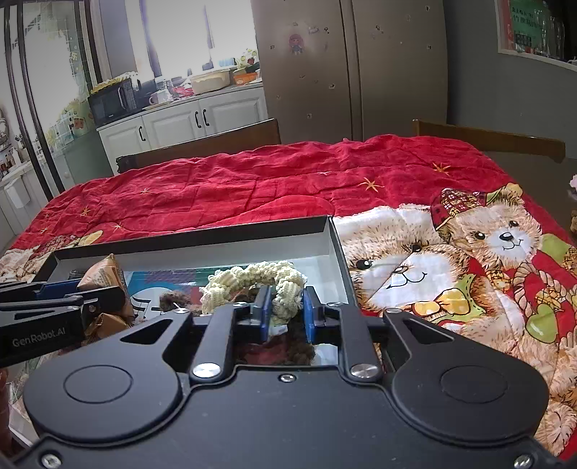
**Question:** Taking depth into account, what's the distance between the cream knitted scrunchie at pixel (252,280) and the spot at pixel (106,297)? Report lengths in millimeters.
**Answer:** Around 108 mm.

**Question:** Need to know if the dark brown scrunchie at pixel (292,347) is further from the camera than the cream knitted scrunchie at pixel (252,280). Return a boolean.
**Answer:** false

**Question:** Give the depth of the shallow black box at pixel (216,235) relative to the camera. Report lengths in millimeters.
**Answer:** 224 mm, roughly.

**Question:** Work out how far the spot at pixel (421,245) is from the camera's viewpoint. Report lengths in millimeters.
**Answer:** The depth is 224 mm.

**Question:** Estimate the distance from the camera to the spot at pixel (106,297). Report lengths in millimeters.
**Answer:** The camera is 153 mm from the spot at pixel (106,297).

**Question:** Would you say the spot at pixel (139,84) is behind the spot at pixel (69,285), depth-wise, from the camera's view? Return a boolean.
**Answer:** true

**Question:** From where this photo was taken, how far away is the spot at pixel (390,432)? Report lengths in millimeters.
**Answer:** 36 mm from the camera.

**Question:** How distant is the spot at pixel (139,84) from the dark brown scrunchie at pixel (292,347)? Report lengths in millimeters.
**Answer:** About 2029 mm apart.

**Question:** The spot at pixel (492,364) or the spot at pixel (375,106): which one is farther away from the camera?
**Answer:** The spot at pixel (375,106) is farther.

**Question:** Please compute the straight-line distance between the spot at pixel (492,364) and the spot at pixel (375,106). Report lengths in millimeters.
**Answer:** approx 1283 mm

